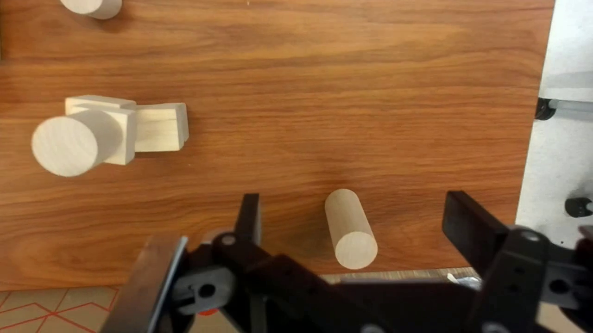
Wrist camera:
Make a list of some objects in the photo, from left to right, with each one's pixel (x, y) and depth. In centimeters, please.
- wooden cylinder: [71, 145]; 15.9 cm
- wooden rectangular block: [72, 104]; 19.5 cm
- wooden rectangular block: [126, 118]; 18.8 cm
- wooden rectangular block: [164, 127]; 23.2 cm
- wooden cylinder: [355, 246]; 24.9 cm

